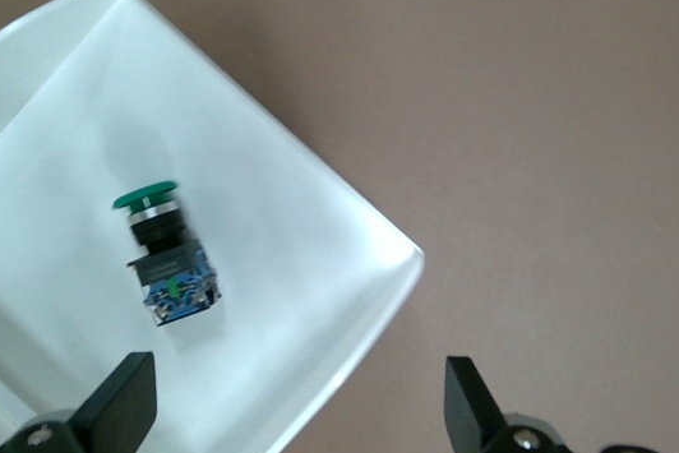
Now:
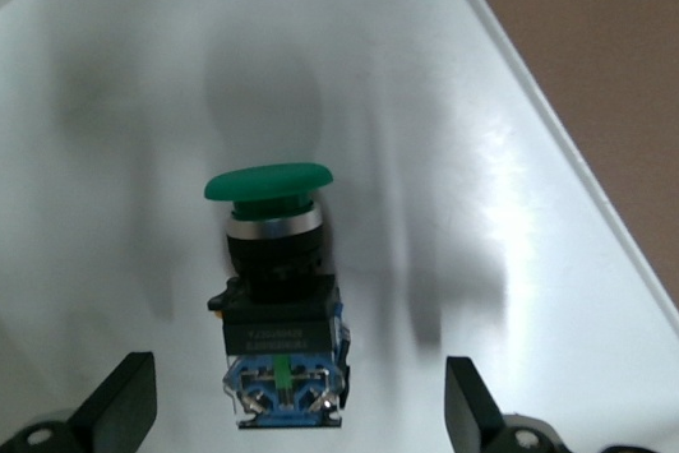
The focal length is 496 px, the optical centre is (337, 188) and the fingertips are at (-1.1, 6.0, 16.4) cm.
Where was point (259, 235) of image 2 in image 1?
[144, 218]
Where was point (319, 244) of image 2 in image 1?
[179, 217]
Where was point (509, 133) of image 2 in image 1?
[268, 146]
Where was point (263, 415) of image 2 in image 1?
[169, 315]
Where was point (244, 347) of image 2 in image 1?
[149, 279]
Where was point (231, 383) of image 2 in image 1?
[148, 302]
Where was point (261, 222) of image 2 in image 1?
[143, 211]
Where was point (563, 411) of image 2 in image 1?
[330, 285]
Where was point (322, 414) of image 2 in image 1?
[199, 305]
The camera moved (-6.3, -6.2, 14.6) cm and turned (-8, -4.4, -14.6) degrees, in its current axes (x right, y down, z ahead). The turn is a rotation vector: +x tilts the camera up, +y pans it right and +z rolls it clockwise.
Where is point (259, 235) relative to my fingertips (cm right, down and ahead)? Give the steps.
Match in image 1: (144, 218)
Lens distortion: small
Corrected for the turn = (144, 218) rotated by (8, 4.4, 14.6) degrees = (192, 105)
Shift in y = 105 − 235 = -130 px
Pixels from centre = 105 − 188 = -83 px
Depth = (focal length × move down − pixels from centre × move ahead) ÷ shift = (496 × (-6.2) − (-83) × 14.6) ÷ (-130) = (-3075.2 − (-1211.8)) ÷ (-130) = -1863.4 ÷ (-130) = 14.3 cm
Right of the camera = (x − centre x) × depth ÷ focal length = (259 − 337) × 14.3 ÷ 496 = -2.2 cm
Down from the camera = (y − centre y) × depth ÷ focal length = (235 − 188) × 14.3 ÷ 496 = 1.4 cm
From the fingertips = (right, down, depth) − fingertips = (-2.2, 1.4, 14.3) − (-1.1, 6.0, 16.4) = (-1.1, -4.6, -2.1) cm
Between the fingers? no
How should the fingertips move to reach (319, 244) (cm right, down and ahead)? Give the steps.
Match in image 1: (179, 217)
Lens distortion: small
Corrected for the turn = (179, 217) rotated by (8, 4.4, 14.6) degrees = (225, 113)
Shift in y = 113 − 244 = -131 px
Pixels from centre = 113 − 188 = -75 px
Depth = (focal length × move down − pixels from centre × move ahead) ÷ shift = (496 × (-6.2) − (-75) × 14.6) ÷ (-131) = (-3075.2 − (-1095)) ÷ (-131) = -1980.2 ÷ (-131) = 15.1 cm
Right of the camera = (x − centre x) × depth ÷ focal length = (319 − 337) × 15.1 ÷ 496 = -0.5 cm
Down from the camera = (y − centre y) × depth ÷ focal length = (244 − 188) × 15.1 ÷ 496 = 1.7 cm
From the fingertips = (right, down, depth) − fingertips = (-0.5, 1.7, 15.1) − (-1.1, 6.0, 16.4) = (0.6, -4.3, -1.3) cm
Between the fingers? no
